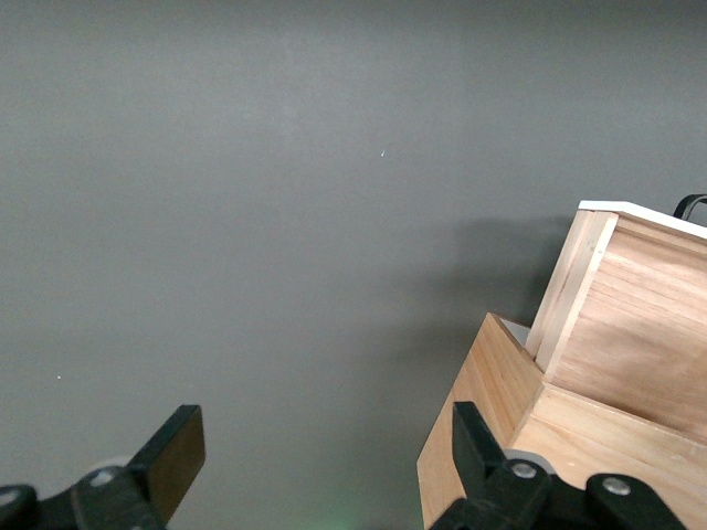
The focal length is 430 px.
Input: Which is at a greater distance from the camera, the surface at (593, 346) or the surface at (682, 485)?
A) the surface at (682, 485) B) the surface at (593, 346)
Output: B
Input: Find the distance between the surface at (512, 124) and the camera.
A) 935 millimetres B) 295 millimetres C) 525 millimetres
Output: C
Input: camera to the surface at (637, 354) distance pls
A) 457 millimetres B) 285 millimetres
Output: A
Input: How far back from the lens is the surface at (208, 19)?
A) 1095 millimetres B) 245 millimetres C) 518 millimetres
Output: C
Input: Is the surface at (636, 230) or is the surface at (376, 326) the farther one from the camera?
A) the surface at (376, 326) B) the surface at (636, 230)
Output: A
Input: Let me check the distance from the surface at (637, 354) to the surface at (682, 485).
A) 36 millimetres B) 67 millimetres C) 125 millimetres
Output: C
